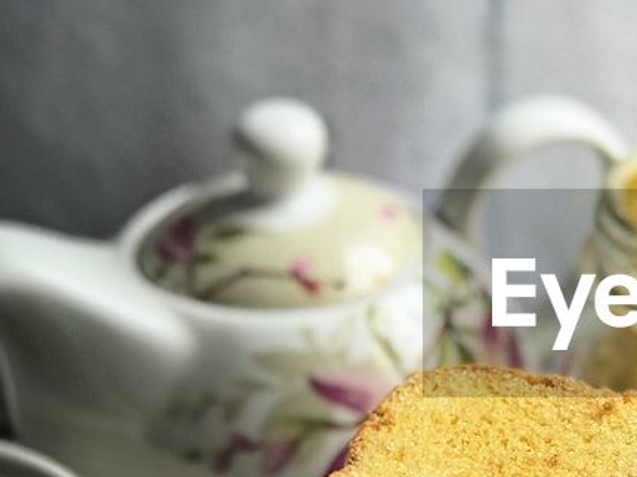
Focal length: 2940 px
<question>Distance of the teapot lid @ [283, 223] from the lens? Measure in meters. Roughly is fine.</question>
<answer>0.65</answer>
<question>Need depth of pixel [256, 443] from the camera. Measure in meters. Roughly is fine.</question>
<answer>0.64</answer>
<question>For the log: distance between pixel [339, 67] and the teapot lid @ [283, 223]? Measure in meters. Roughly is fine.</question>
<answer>0.10</answer>
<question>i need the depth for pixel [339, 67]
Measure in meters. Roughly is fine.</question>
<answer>0.74</answer>
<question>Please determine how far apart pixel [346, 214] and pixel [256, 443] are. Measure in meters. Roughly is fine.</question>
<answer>0.06</answer>
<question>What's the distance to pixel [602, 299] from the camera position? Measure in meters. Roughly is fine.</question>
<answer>0.64</answer>
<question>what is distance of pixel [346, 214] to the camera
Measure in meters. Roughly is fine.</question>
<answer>0.66</answer>
